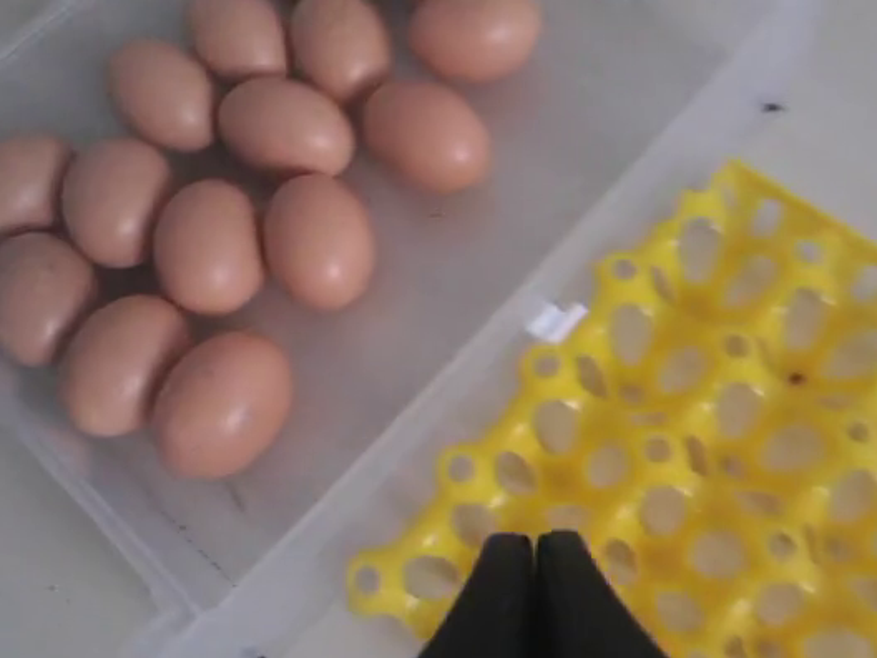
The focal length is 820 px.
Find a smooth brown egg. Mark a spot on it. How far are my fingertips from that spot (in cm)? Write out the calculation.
Where the fingertips would meet: pixel (533, 596), depth ≈ 12.0 cm
Smooth brown egg: pixel (117, 183), depth ≈ 32.0 cm
Forward = object depth - fingertip depth = 32.0 - 12.0 = 20.0 cm
Right of the fingertips ≈ -15.8 cm
Down from the fingertips ≈ -10.4 cm
Straight-line distance = √(forward² + right² + down²) = √(20.0² + (-15.8)² + (-10.4)²) = 27.5 cm
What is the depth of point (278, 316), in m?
0.345
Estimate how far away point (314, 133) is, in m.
0.327
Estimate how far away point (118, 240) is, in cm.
32.1
